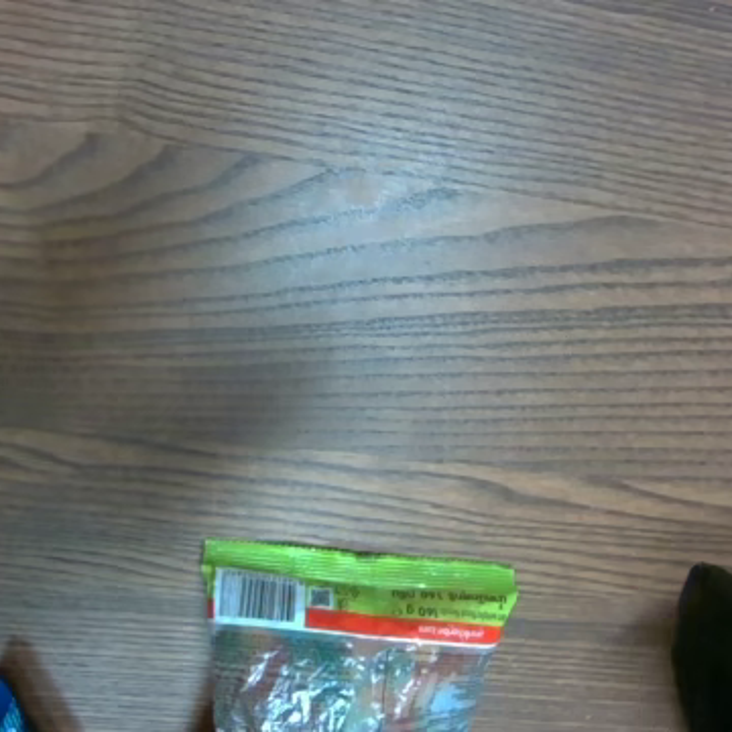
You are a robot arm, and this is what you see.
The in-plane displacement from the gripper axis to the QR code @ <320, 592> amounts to 0.2 cm to the right and 13.8 cm down.
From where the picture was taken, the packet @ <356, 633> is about 27.3 cm away.
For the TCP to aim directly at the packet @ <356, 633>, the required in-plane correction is 1.8 cm to the right and 14.7 cm down.
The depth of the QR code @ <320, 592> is 28.1 cm.
